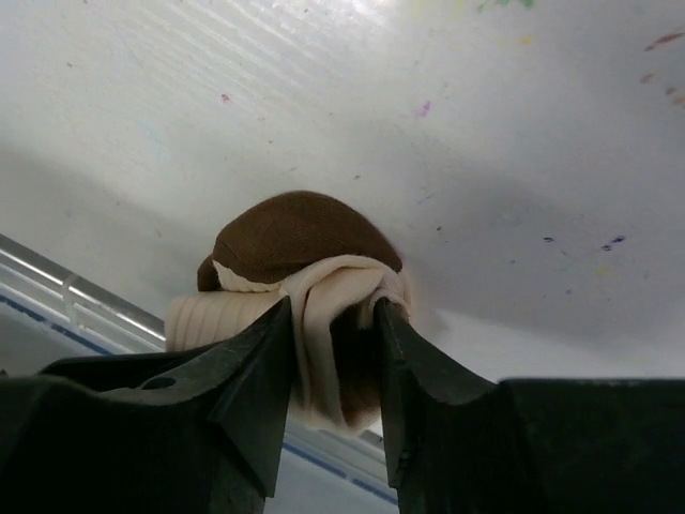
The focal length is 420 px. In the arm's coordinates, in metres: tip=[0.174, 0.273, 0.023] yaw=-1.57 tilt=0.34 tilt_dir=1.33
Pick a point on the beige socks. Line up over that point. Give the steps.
Beige socks: at (321, 284)
Going straight down, the gripper lands at: (336, 307)
Error right in the image ≈ -0.002 m
Error up in the image ≈ 0.016 m
Image right, in the arm's axes = (cos(yaw), sin(yaw)) = (cos(-1.57), sin(-1.57)) = (0.001, -1.000)
Image up, in the arm's axes = (-sin(yaw), cos(yaw)) = (1.000, 0.001)
Move = error right × image right + error up × image up = -0.002 × (0.001, -1.000) + 0.016 × (1.000, 0.001) = (0.016, 0.002) m
New position = tip + move = (0.174, 0.273) + (0.016, 0.002) = (0.190, 0.275) m
Distance to move = √(0.016² + 0.002²) = 0.016 m
Lined up already (within 0.02 m)? 0.016 < 0.02, so yes
